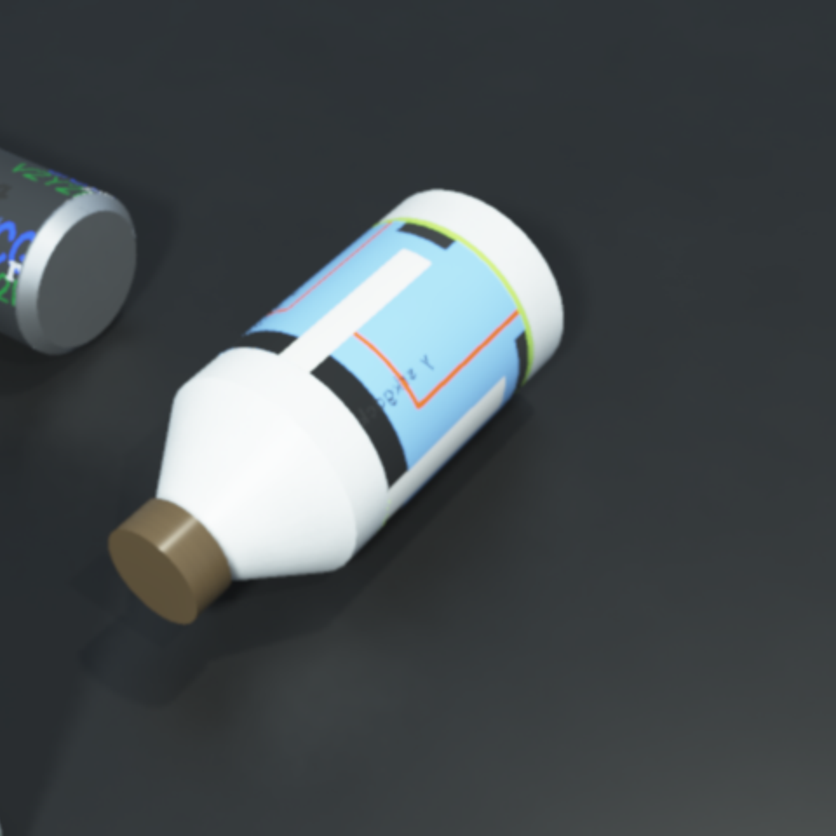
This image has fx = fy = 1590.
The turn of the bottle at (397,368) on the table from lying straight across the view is 54 degrees.
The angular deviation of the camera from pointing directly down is 46 degrees.
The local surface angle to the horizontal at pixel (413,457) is 81 degrees.
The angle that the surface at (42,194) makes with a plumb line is 87 degrees.
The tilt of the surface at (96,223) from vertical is 0 degrees.
